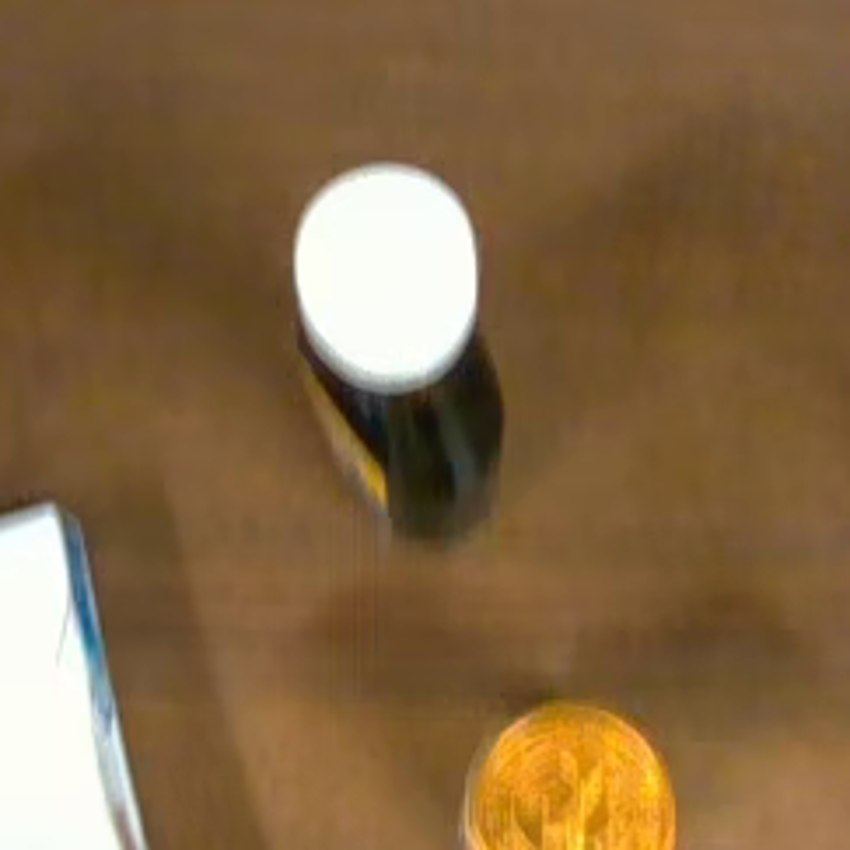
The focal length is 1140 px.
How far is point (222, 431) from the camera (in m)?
0.298
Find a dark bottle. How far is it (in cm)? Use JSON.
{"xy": [400, 369], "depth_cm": 19.3}
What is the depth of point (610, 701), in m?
0.271
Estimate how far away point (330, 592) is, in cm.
28.3
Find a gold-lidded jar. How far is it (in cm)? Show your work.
Location: (571, 802)
Edge pixels: (463, 818), (673, 818)
Apparent size = 673 - 463 = 210 px
Real size ≈ 3.9 cm
Distance = focal length × real size / apparent size = 1140 × 3.9 / 210 = 21.2 cm
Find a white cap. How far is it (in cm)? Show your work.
Location: (383, 236)
Edge pixels: (386, 166), (386, 390)
Apparent size = 390 - 166 = 224 px
Real size ≈ 3.7 cm
Distance = focal length × real size / apparent size = 1140 × 3.7 / 224 = 18.8 cm
